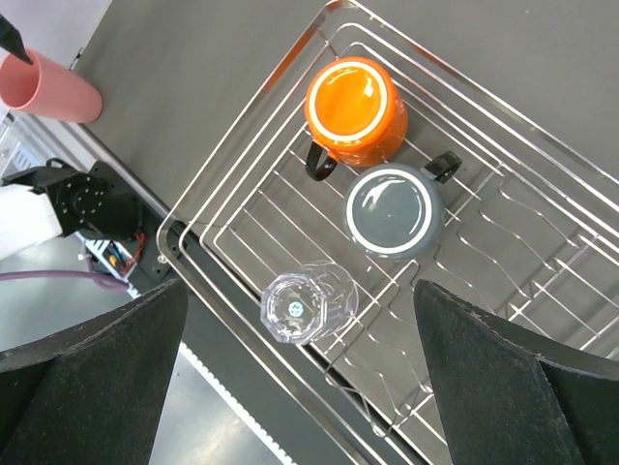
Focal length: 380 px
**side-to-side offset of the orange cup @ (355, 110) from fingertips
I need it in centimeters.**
right: 4.5 cm

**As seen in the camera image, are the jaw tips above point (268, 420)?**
yes

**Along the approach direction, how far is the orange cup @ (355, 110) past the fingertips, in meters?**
~0.217 m

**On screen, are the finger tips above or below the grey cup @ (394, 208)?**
below

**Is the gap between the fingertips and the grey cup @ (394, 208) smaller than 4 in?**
no

